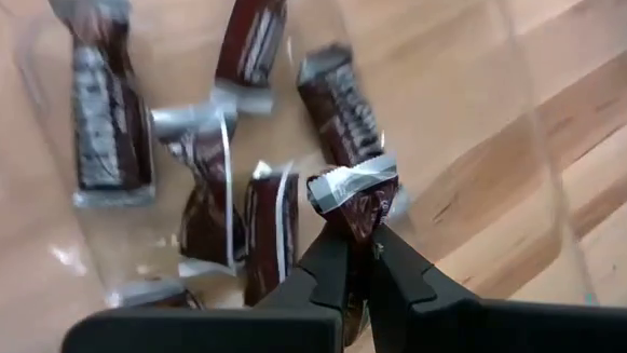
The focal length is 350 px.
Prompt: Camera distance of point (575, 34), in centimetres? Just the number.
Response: 22.4

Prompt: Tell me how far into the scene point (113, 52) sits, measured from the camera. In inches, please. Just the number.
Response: 5.6

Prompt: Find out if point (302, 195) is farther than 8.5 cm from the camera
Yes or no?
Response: Yes.

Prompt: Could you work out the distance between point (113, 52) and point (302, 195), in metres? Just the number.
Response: 0.101

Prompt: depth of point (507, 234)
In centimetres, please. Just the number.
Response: 20.4

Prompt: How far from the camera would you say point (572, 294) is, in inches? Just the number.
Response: 8.5

